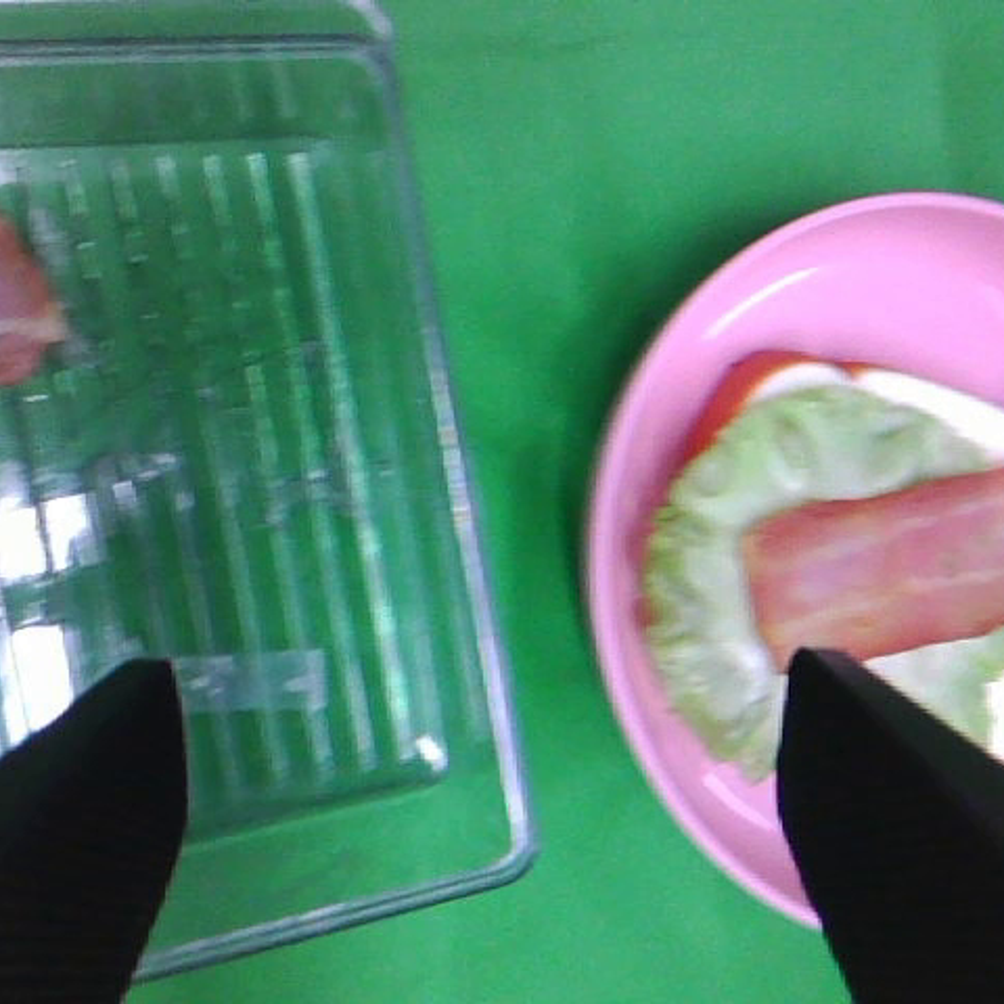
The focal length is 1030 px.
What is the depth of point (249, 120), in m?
0.250
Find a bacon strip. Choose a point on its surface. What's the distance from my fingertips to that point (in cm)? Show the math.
Where the fingertips would meet: pixel (479, 726), depth ~ 12.1 cm
Bacon strip: pixel (946, 559), depth ~ 28.0 cm
Forward = object depth - fingertip depth = 28.0 - 12.1 = 15.9 cm
Right of the fingertips ~ 12.6 cm
Down from the fingertips ~ -0.4 cm
Straight-line distance = sqrt(forward**2 + right**2 + down**2) = sqrt(15.9**2 + 12.6**2 + (-0.4)**2) = 20.3 cm
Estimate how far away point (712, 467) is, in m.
0.269
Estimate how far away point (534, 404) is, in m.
0.280
